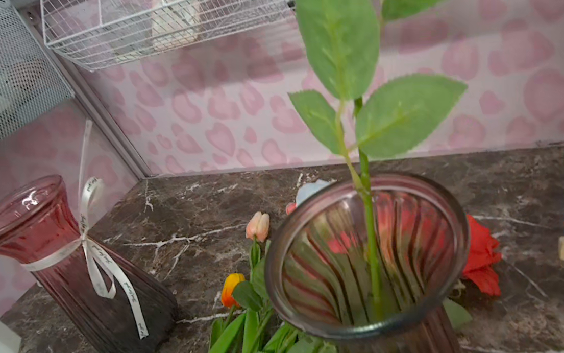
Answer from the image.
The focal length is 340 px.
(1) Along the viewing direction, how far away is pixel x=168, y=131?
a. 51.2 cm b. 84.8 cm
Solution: b
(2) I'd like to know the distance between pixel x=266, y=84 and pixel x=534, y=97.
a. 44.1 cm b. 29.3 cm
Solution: a
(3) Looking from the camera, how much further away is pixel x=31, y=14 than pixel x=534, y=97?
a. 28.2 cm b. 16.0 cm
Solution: a
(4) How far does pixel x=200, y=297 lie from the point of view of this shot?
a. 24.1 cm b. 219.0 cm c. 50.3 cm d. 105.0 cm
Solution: c
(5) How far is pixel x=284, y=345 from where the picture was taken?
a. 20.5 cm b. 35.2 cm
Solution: b
